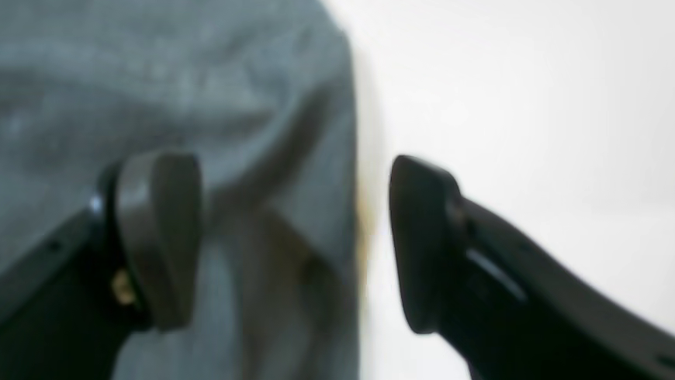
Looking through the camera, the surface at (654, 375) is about 5 centimeters away.
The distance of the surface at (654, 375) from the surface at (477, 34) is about 12 centimeters.
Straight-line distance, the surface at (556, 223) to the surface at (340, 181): 7 centimeters.
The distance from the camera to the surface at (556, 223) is 15 centimeters.
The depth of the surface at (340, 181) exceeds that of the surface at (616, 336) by 8 centimeters.
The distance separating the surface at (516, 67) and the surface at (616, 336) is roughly 11 centimeters.
